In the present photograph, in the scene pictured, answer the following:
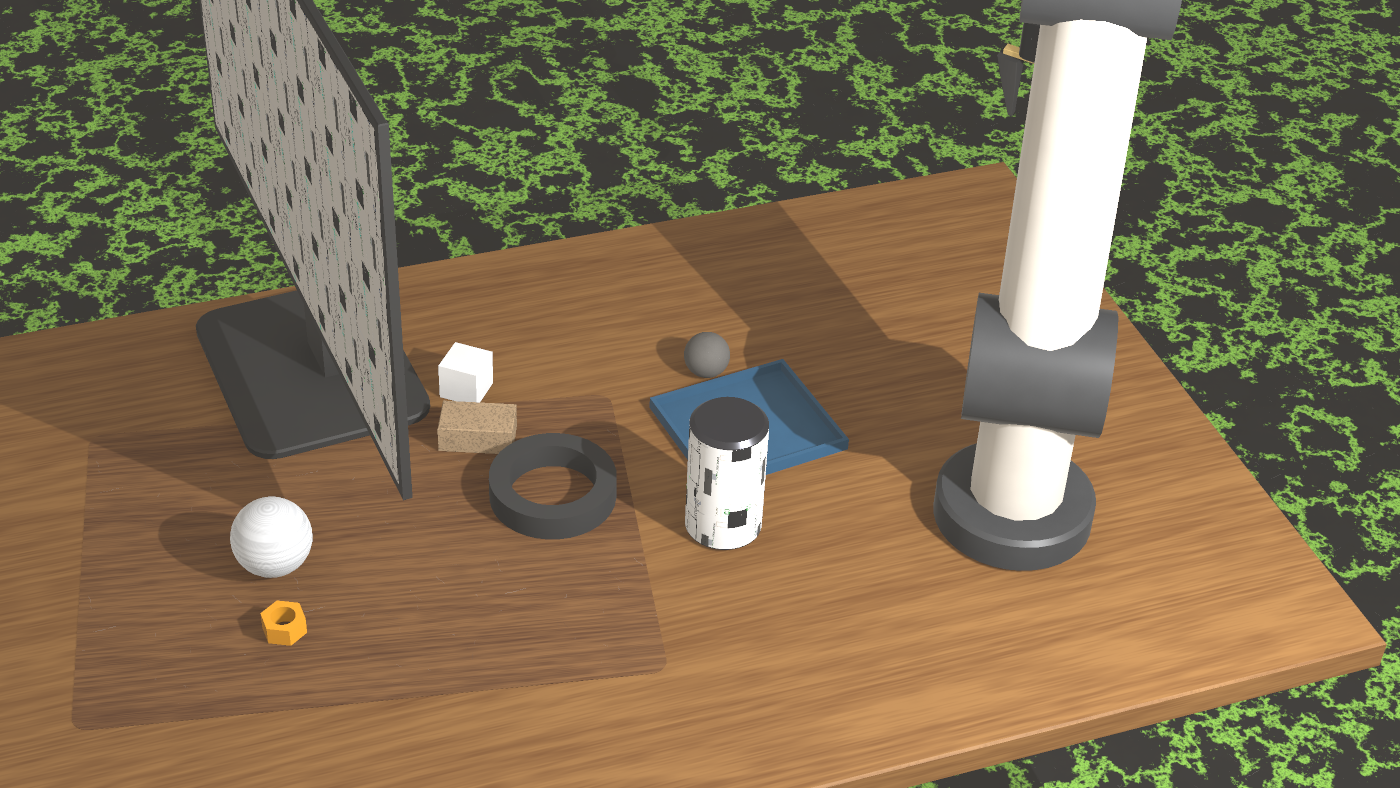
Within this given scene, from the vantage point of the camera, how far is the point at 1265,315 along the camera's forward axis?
3.454 meters

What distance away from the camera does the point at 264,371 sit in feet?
6.594

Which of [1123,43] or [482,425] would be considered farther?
[482,425]

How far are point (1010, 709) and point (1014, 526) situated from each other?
0.586 feet

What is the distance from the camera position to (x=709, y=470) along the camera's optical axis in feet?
5.937

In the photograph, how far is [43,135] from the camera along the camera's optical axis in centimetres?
370.9

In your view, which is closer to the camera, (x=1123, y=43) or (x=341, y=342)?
(x=1123, y=43)

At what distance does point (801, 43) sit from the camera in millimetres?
4029

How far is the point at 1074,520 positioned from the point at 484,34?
2390 mm

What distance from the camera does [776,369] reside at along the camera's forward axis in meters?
2.049

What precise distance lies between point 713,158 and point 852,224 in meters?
1.516

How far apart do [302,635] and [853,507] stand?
19.15 inches

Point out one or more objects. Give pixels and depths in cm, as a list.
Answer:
- box [476,427]: 193.6 cm

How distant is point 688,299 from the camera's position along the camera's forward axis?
2133 millimetres

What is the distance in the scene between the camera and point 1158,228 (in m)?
3.624

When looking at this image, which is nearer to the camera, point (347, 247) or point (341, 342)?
point (347, 247)

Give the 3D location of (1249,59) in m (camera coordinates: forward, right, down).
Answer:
(4.045, 1.013, -0.617)

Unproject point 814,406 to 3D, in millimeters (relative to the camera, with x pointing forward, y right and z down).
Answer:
(2005, 105, 11)
